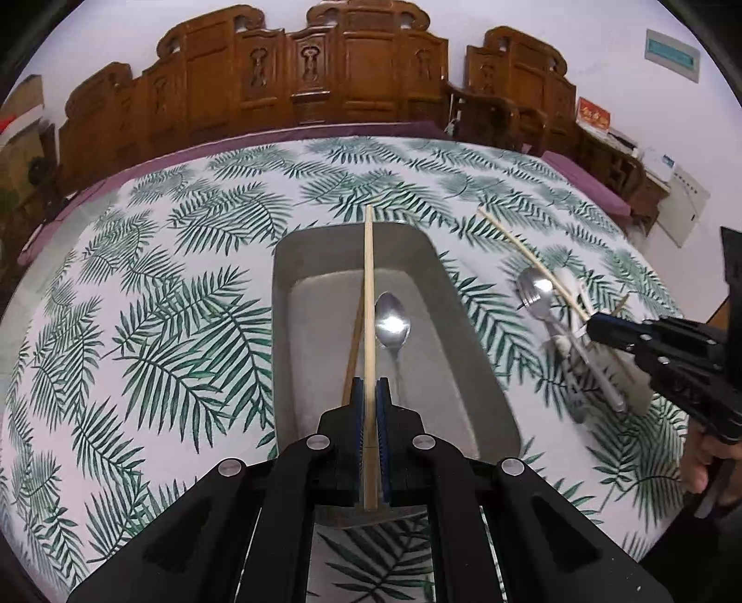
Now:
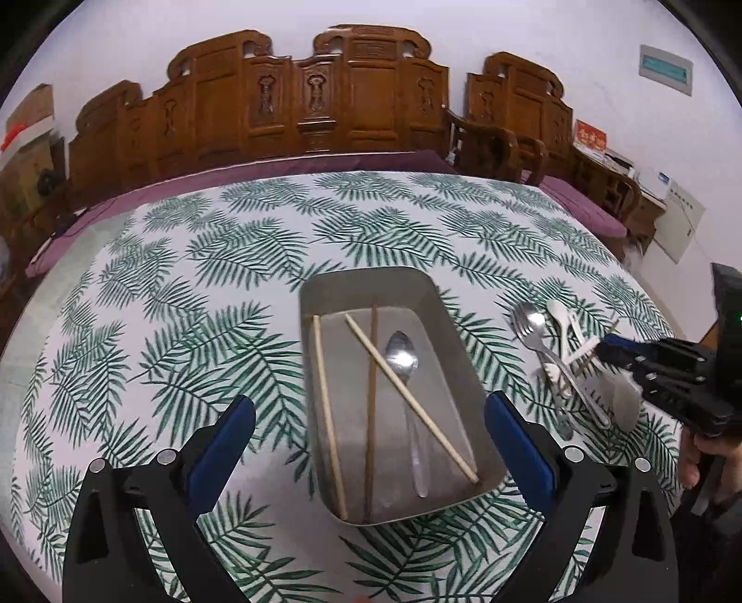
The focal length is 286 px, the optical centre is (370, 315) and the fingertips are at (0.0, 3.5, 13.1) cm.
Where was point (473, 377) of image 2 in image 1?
[476, 346]
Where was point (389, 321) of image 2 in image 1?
[378, 283]
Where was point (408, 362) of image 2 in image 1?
[398, 327]
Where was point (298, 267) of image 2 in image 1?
[281, 229]
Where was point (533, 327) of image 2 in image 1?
[540, 295]
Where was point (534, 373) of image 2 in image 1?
[543, 346]
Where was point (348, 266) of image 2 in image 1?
[334, 224]
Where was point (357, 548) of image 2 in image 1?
[339, 547]
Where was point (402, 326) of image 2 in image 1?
[393, 289]
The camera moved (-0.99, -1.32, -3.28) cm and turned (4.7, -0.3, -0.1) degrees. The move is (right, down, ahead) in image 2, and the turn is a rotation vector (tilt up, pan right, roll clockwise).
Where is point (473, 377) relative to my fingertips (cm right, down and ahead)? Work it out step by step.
Same point in image 1: (476, 346)
Lens distortion: small
Without the rotation = (476, 346) rotated by (-4.7, 0.3, 0.1) degrees = (479, 370)
Disparity in y = 370 - 377 = -7 px, too small to triangulate
Depth ≈ 20.2 cm
Right of the camera ≈ 7.8 cm
Down from the camera ≈ 4.6 cm
Offset = (right, down, depth) - fingertips = (7.8, 4.6, 20.2) - (0.0, 3.5, 13.1) = (7.8, 1.1, 7.1) cm
Is that point where the fingertips would close? no
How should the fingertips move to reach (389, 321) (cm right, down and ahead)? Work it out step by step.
Same point in image 1: (378, 283)
Lens distortion: small
Without the rotation = (378, 283) rotated by (-4.7, 0.3, 0.1) degrees = (379, 307)
Disparity in y = 307 - 321 = -14 px
Pixels from centre = 307 - 315 = -8 px
Depth = (focal length · move down - pixels from centre · move ahead) / disparity = (286 · (-1.32) - (-8) · (-3.28)) / (-14) = (-377.52 - 26.24) / (-14) = -403.76 / (-14) = 28.8 cm
Right of the camera = (x - centre x) · depth / focal length = (389 - 370) · 28.8 / 286 = 1.9 cm
Down from the camera = (y - centre y) · depth / focal length = (321 - 315) · 28.8 / 286 = 0.6 cm
Offset = (right, down, depth) - fingertips = (1.9, 0.6, 28.8) - (0.0, 3.5, 13.1) = (1.9, -2.9, 15.7) cm
Is that point where the fingertips would close? no
